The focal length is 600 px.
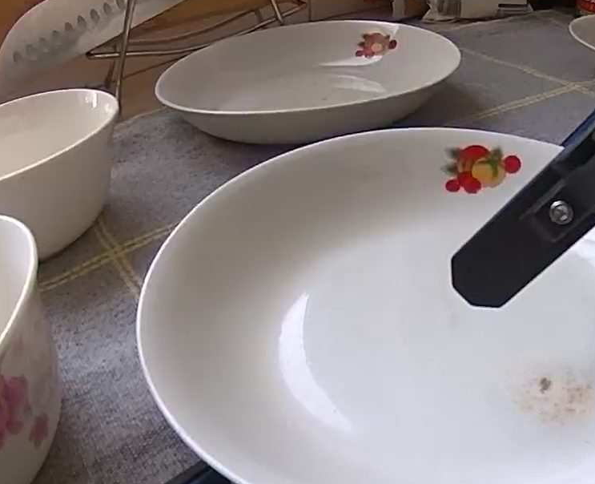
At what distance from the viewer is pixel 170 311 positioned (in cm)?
17.2

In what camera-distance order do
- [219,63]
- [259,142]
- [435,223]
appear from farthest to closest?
[219,63] > [259,142] > [435,223]

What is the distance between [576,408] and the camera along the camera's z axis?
14.6 centimetres

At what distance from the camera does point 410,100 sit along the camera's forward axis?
11.73 inches

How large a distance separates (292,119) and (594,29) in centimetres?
27.5

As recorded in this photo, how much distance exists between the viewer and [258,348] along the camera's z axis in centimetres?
18.1

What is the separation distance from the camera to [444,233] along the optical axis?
220 mm

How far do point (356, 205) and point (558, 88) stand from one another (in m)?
0.22

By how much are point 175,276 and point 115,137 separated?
219 mm

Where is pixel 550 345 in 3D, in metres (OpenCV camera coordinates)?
(0.076, 0.031, 0.166)

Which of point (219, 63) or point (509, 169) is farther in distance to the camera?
point (219, 63)

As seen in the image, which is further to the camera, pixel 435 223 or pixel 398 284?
pixel 435 223

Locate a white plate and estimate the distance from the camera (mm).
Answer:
(435, 340), 178 mm

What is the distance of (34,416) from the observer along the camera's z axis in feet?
0.48

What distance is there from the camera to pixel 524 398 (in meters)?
0.15

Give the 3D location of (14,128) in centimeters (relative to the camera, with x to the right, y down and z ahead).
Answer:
(-15.4, -6.4, 29.4)

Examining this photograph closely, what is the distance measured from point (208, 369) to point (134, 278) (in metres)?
0.09

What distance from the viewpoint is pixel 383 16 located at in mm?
570
